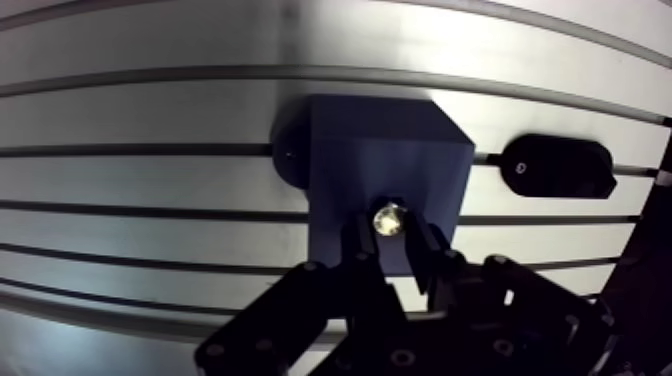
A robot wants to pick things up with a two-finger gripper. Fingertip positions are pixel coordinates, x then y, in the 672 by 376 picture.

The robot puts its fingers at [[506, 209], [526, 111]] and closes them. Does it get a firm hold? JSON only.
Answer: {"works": false, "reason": "slips"}

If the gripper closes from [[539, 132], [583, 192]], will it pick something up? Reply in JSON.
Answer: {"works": false, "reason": "slips"}

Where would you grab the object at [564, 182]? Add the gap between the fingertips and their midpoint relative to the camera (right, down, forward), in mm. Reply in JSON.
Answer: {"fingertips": [[551, 208], [575, 116]], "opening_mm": 75, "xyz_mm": [174, -20, 236]}

